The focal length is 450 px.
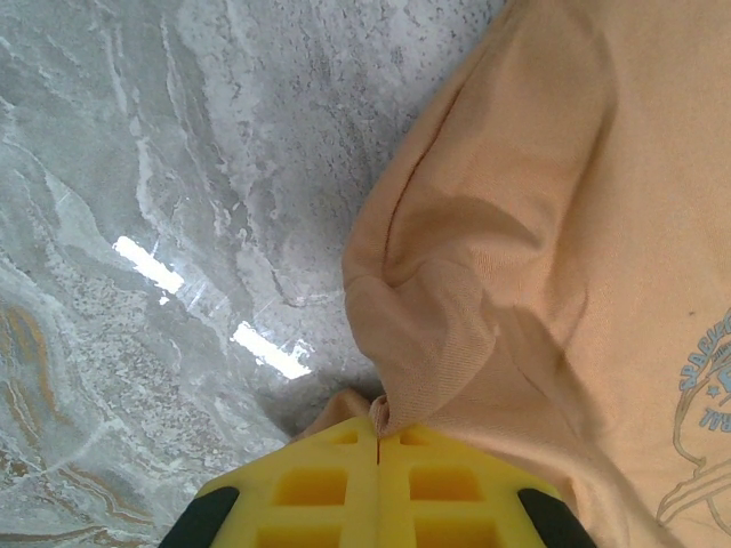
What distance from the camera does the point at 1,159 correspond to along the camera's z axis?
4.39 inches

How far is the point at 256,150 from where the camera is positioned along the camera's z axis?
0.12 m

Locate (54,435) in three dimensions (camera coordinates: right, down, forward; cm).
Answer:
(-10.0, 5.1, 13.9)

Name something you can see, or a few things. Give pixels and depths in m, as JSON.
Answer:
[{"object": "orange cloth", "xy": [504, 274], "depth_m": 0.127}]

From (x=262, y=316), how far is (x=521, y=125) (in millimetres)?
91

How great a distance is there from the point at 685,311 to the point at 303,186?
0.429 ft

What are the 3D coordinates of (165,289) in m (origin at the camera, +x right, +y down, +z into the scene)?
(-0.059, 0.004, 0.127)

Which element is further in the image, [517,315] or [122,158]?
[517,315]

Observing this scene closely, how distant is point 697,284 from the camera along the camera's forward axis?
5.69 inches

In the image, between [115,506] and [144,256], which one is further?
[115,506]

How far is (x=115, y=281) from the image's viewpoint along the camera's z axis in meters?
0.12

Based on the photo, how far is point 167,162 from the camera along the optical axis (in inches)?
4.57

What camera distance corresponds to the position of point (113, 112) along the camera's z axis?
0.11 m

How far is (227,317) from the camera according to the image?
13.3 cm

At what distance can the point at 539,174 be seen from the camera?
0.411ft

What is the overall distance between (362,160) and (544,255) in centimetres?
6.0

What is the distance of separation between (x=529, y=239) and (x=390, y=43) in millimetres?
65
